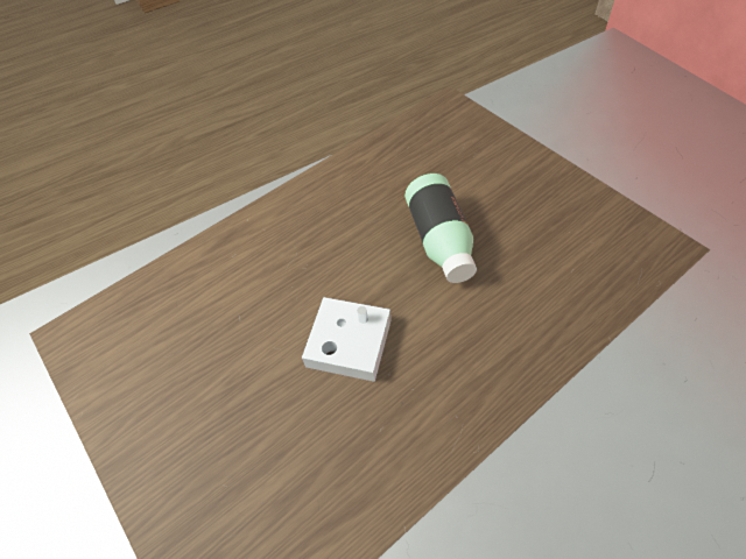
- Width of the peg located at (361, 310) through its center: 0.4 inches
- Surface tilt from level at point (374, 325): 1 deg
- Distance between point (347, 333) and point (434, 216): 5.7 inches
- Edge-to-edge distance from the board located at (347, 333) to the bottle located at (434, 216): 2.5 inches
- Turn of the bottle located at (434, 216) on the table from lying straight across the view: 76 deg
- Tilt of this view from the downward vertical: 35 deg
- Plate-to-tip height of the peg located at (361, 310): 0.6 inches
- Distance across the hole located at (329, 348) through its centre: 0.6 inches
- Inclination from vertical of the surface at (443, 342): 90 deg
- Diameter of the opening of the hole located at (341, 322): 0.4 inches
